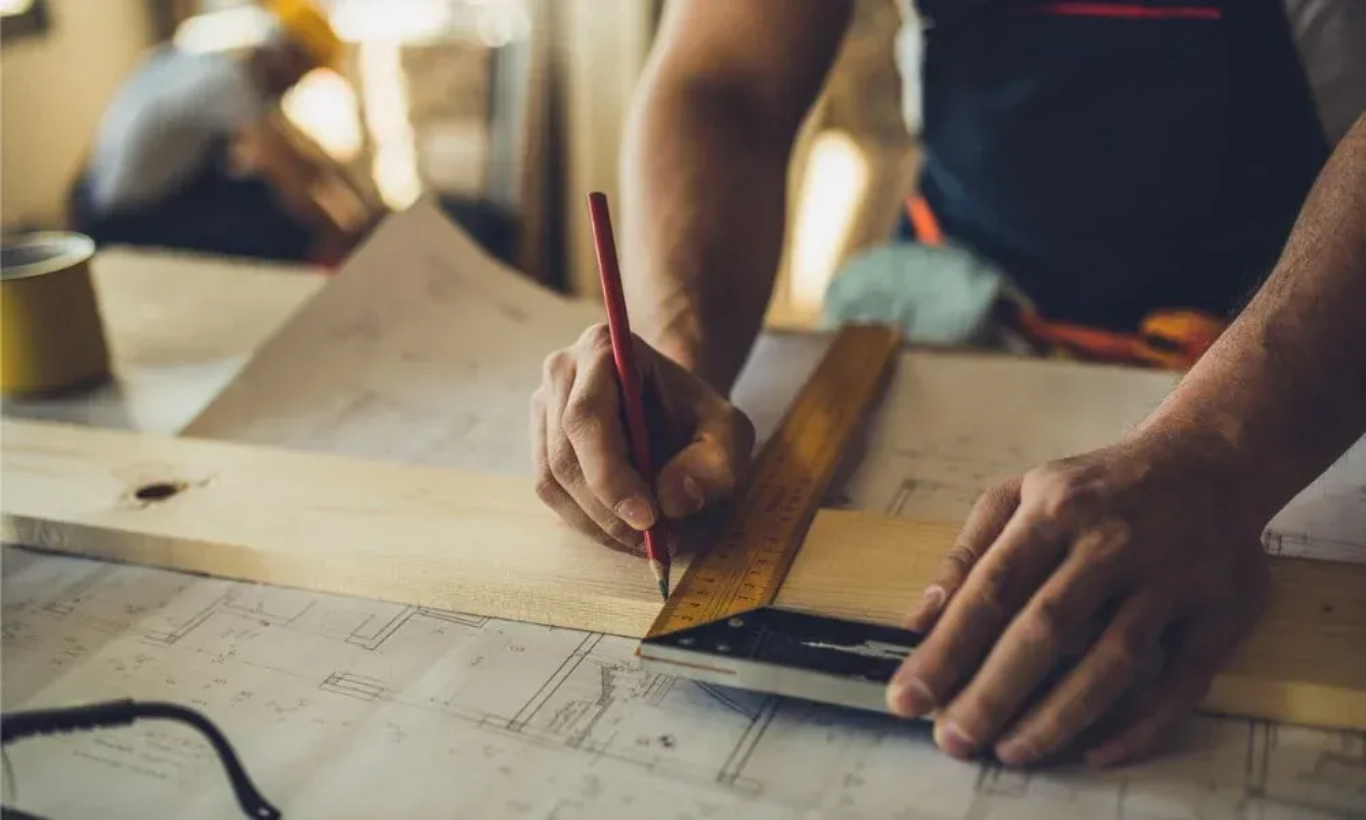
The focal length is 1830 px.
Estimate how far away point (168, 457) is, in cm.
87.1
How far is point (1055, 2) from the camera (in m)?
0.99
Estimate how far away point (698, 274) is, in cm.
92.0
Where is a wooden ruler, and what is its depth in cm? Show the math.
Location: (783, 487)
Edge pixels: (665, 634), (884, 328)
Apparent span = √((884 - 665)² + (634 - 328)²) = 376 px
Real span ≈ 16.6 cm
Depth = focal length × real span / apparent span = 1830 × 16.6 / 376 = 80.8 cm
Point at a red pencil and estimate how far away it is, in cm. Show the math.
Location: (627, 375)
Edge pixels: (594, 192), (665, 599)
Apparent span = √((665 - 594)² + (599 - 192)²) = 413 px
Real span ≈ 16.9 cm
Depth = focal length × real span / apparent span = 1830 × 16.9 / 413 = 74.9 cm
